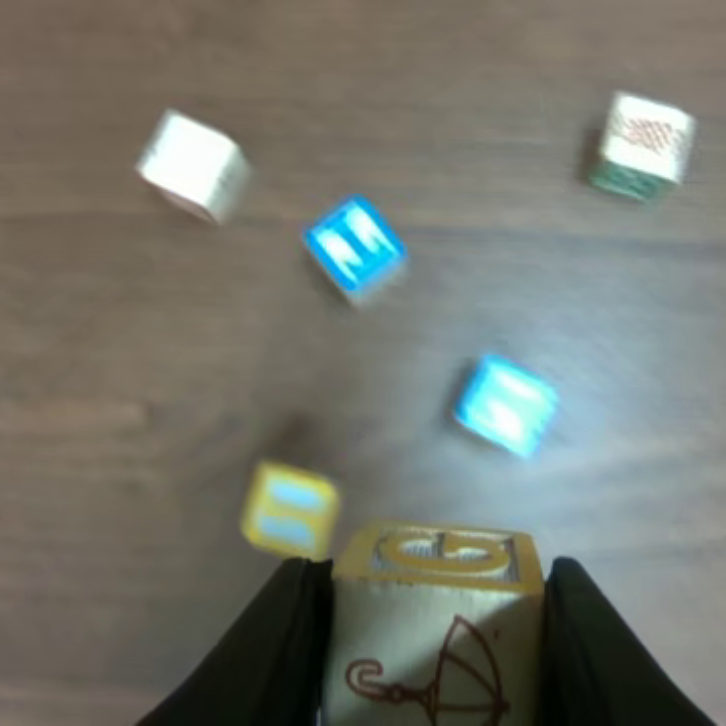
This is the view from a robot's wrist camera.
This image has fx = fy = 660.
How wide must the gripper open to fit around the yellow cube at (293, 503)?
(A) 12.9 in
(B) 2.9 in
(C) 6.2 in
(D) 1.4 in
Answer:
(D) 1.4 in
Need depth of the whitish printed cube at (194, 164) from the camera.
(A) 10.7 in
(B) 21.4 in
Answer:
(A) 10.7 in
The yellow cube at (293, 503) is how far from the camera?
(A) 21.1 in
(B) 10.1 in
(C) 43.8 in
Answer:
(B) 10.1 in
